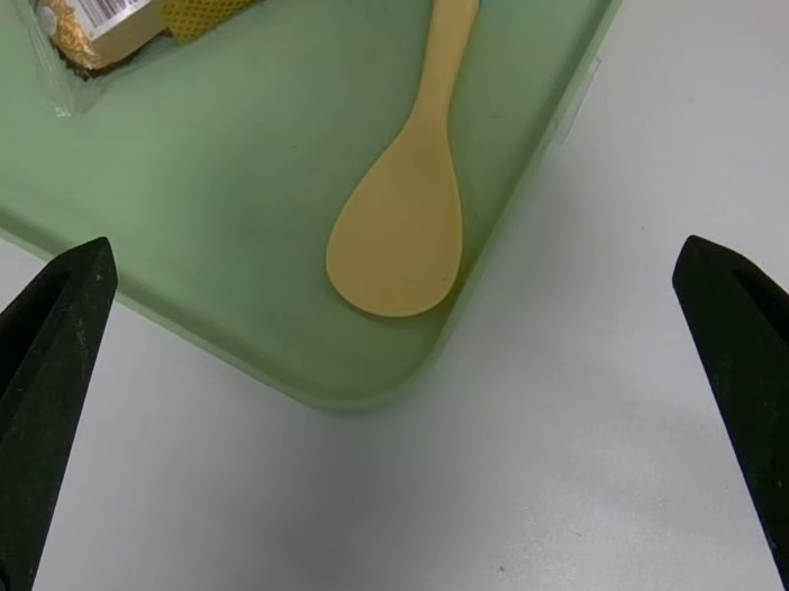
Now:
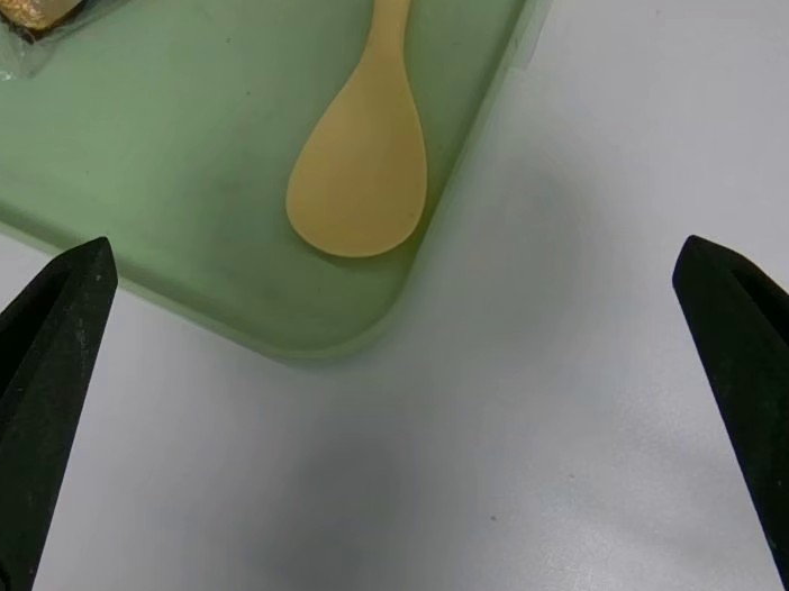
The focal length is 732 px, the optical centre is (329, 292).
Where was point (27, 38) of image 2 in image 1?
[83, 77]
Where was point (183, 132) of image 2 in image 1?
[229, 178]
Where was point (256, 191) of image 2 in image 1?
[296, 242]
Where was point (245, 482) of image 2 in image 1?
[266, 521]
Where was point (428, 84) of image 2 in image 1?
[469, 153]
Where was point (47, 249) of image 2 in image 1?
hidden
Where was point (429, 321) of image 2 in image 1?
[454, 381]
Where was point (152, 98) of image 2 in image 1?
[200, 143]
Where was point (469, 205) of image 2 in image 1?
[500, 272]
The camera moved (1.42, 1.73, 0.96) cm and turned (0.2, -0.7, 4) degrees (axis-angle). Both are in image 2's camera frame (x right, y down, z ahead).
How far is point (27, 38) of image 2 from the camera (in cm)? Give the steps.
Match in image 1: (83, 77)
Lens distortion: small
Without the rotation = (83, 77) rotated by (-0.2, 0.7, -4) degrees = (79, 98)
Parallax in y = 98 - 38 = 60 px
Pixels from centre = 98 - 292 = -194 px
Depth = (focal length * move down - pixels from centre * move ahead) / parallax = (732 * 1.73 - (-194) * 0.96) / 60 = (1266.36 - (-186.24)) / 60 = 1452.6 / 60 = 24.2 cm
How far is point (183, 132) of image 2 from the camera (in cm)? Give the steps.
Match in image 1: (229, 178)
Lens distortion: small
Without the rotation = (229, 178) rotated by (-0.2, 0.7, -4) degrees = (231, 188)
Parallax in y = 188 - 132 = 56 px
Pixels from centre = 188 - 292 = -104 px
Depth = (focal length * move down - pixels from centre * move ahead) / parallax = (732 * 1.73 - (-104) * 0.96) / 56 = (1266.36 - (-99.84)) / 56 = 1366.2 / 56 = 24.4 cm
